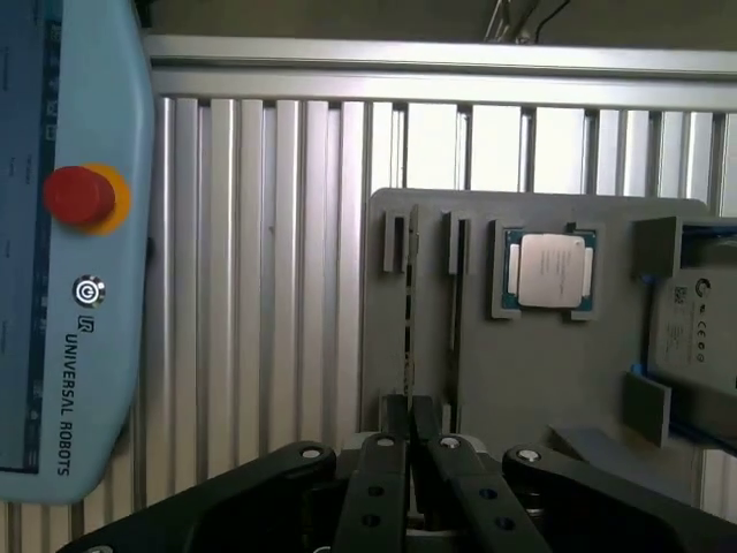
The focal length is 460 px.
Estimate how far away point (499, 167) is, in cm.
28.0
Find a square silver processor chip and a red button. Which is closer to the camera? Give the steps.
Square silver processor chip: pixel (551, 265), depth ≈ 26.1 cm
Red button: pixel (77, 195), depth ≈ 21.8 cm
Comparison: 21.8 < 26.1
Closer to the camera: red button
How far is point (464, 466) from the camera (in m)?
0.098
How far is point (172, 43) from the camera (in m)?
0.271
